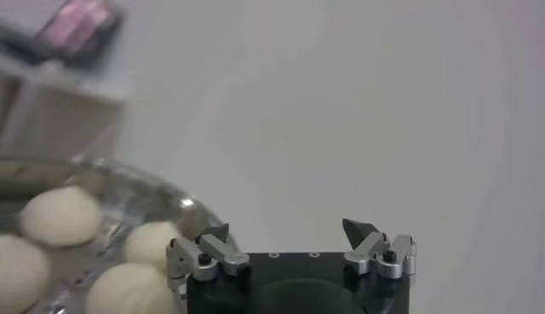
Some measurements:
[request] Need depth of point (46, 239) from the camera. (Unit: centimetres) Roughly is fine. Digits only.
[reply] 29
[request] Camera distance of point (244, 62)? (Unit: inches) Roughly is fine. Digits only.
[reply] 27
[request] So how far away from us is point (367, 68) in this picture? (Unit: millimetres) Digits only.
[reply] 545
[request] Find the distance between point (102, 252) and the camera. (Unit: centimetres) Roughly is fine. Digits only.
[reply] 32
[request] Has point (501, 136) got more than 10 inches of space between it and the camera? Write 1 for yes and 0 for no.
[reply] 1
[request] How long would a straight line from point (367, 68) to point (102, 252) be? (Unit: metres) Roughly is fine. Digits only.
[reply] 0.53
